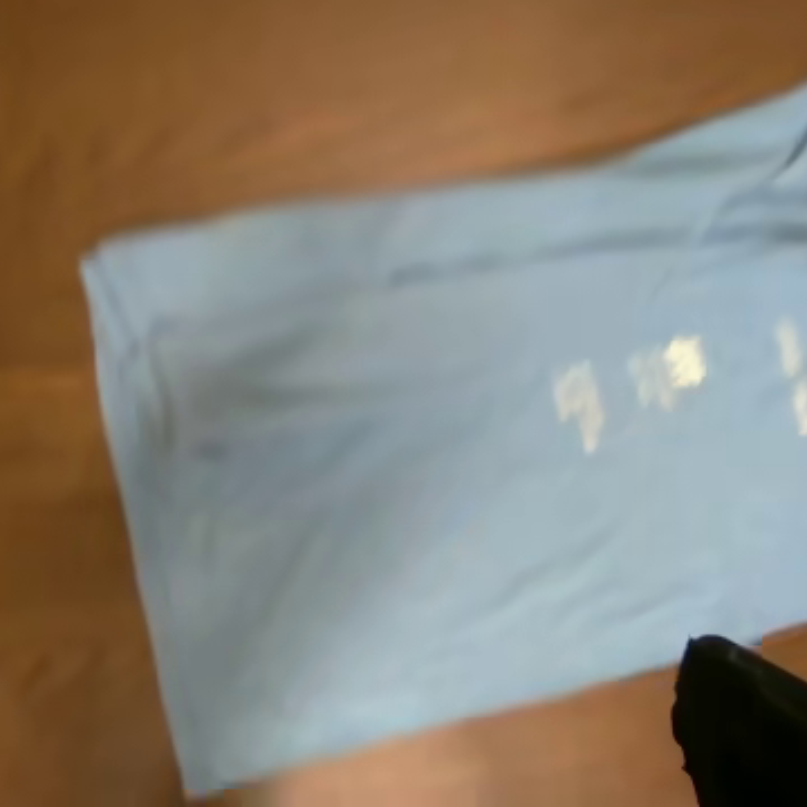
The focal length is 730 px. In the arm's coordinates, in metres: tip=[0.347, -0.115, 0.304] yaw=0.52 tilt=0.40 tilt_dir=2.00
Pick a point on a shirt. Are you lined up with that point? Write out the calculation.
Shirt: at (512, 427)
Where the gripper would land: (312, 433)
Offset right in the image ~ 0.111 m
Offset up in the image ~ 0.004 m
Image right, in the arm's axes = (cos(yaw), sin(yaw)) = (cos(0.52), sin(0.52)) = (0.868, 0.497)
Image up, in the arm's axes = (-sin(yaw), cos(yaw)) = (-0.497, 0.868)
Move = offset right * image right + offset up * image up = 0.111 * (0.868, 0.497) + 0.004 * (-0.497, 0.868) = (0.094, 0.059) m
Target = tip + move = (0.347, -0.115) + (0.094, 0.059) = (0.441, -0.056) m
Length of the move = sqrt(0.094**2 + 0.059**2) = 0.111 m
Lined up (within 0.02 m)? 0.111 >= 0.02, so no
